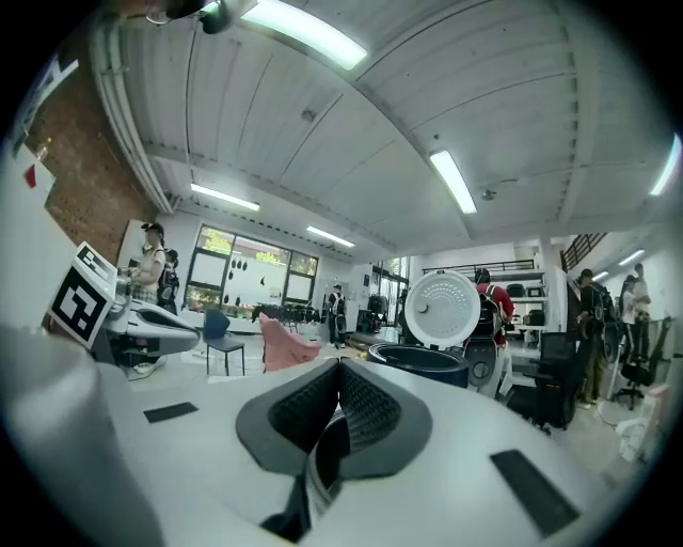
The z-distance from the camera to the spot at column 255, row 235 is 393.0 centimeters.
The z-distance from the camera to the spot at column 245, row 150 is 161.5 centimeters.
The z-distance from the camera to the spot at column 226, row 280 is 357.4 centimeters.
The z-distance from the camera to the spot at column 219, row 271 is 347.6 centimeters.
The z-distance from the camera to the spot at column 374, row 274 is 561.8 centimeters.
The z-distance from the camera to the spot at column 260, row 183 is 222.2 centimeters.
